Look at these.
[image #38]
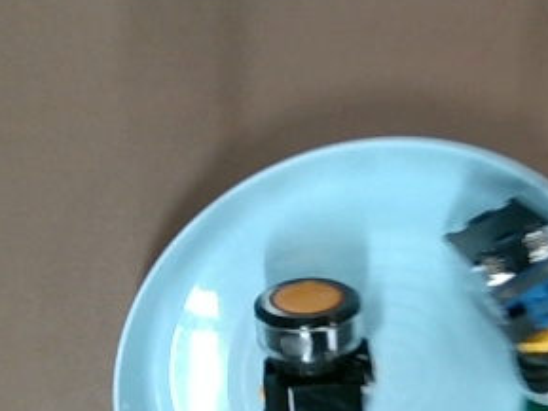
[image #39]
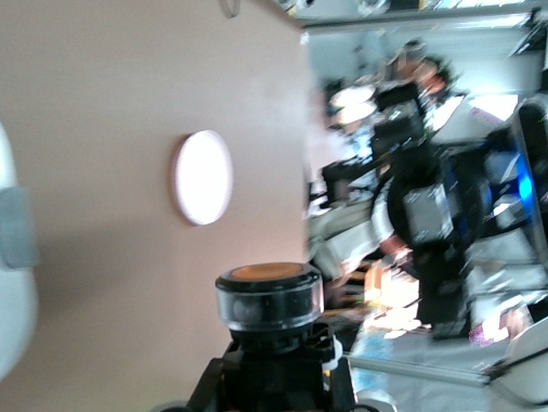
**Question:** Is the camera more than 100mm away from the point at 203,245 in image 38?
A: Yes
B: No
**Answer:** A

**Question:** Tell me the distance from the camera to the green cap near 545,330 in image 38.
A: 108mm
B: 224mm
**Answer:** B

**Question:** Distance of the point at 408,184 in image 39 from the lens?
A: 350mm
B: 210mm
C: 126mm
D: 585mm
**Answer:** A

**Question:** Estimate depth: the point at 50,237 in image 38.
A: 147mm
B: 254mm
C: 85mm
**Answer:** B

